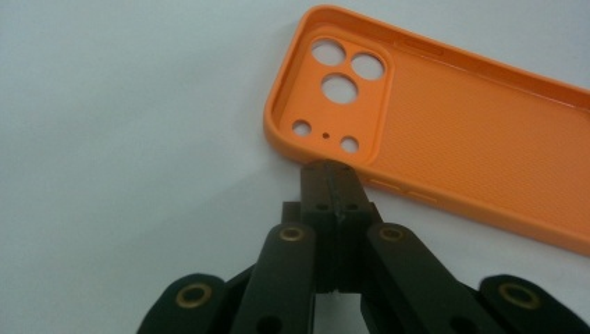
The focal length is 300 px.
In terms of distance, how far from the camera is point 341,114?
12.9 cm

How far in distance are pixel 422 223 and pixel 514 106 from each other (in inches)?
3.03

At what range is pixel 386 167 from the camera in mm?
121

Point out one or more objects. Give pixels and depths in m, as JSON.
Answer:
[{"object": "case", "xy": [452, 132], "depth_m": 0.130}]

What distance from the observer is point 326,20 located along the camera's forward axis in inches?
5.69

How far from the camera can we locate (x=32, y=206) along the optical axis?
10.3 cm

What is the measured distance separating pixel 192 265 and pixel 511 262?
0.380 ft

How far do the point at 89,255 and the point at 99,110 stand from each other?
0.185 feet

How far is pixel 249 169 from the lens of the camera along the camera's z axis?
11.6 centimetres

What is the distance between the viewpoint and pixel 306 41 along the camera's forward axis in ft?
0.465

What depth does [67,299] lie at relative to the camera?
0.093 m

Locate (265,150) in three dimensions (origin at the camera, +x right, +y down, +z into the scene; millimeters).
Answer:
(-12, -6, 120)

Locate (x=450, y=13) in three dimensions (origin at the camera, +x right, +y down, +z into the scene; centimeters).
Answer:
(8.5, -8.4, 16.4)

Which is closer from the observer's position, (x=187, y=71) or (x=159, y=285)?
(x=159, y=285)

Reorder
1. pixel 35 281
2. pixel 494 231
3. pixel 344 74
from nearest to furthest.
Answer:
pixel 35 281 < pixel 494 231 < pixel 344 74

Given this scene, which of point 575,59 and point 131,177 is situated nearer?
point 131,177

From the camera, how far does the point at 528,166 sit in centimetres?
12.7

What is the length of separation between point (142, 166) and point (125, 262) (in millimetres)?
34
